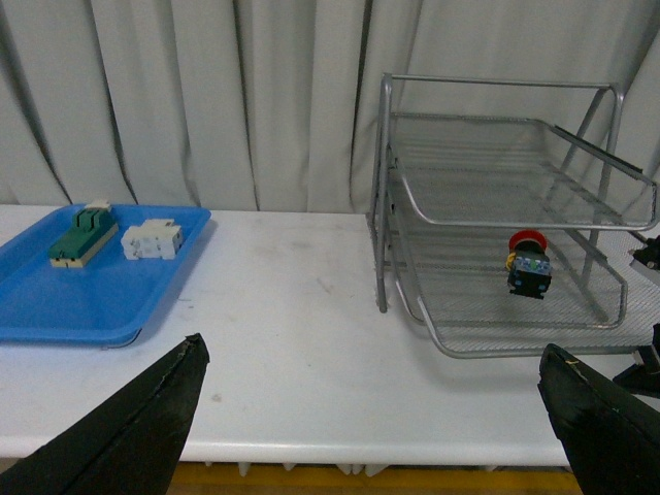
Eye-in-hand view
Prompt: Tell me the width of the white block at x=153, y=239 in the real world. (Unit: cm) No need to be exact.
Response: 8 cm

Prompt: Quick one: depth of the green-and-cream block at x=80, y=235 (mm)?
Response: 606 mm

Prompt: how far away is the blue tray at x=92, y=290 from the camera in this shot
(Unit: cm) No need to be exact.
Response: 54 cm

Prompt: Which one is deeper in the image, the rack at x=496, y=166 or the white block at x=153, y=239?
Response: the rack

